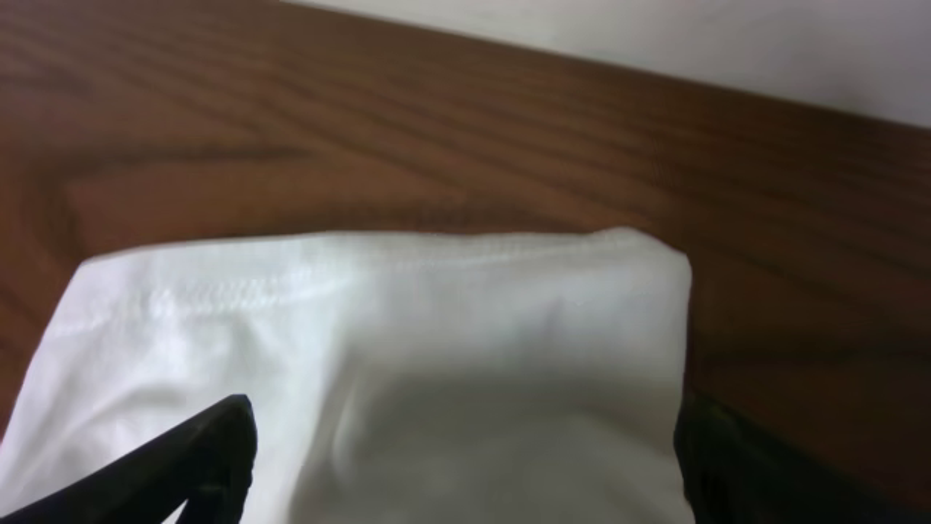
What about the white cloth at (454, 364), within 3 in of the jaw tips? Reply YES or NO.
YES
